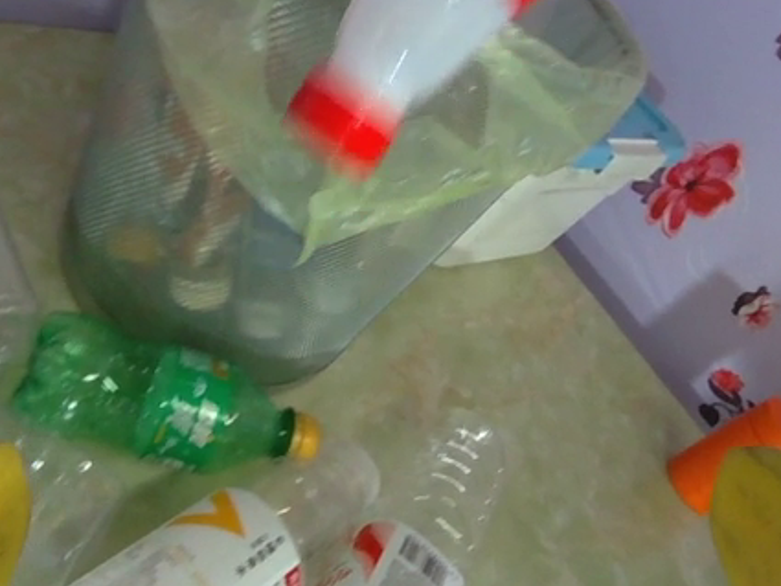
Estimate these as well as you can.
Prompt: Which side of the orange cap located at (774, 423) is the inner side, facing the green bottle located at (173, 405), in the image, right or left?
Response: left

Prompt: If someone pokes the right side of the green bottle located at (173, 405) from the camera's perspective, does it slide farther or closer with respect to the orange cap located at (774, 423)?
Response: farther

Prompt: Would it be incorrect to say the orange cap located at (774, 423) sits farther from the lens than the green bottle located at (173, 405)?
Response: no

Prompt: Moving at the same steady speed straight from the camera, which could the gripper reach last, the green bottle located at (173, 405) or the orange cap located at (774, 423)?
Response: the orange cap

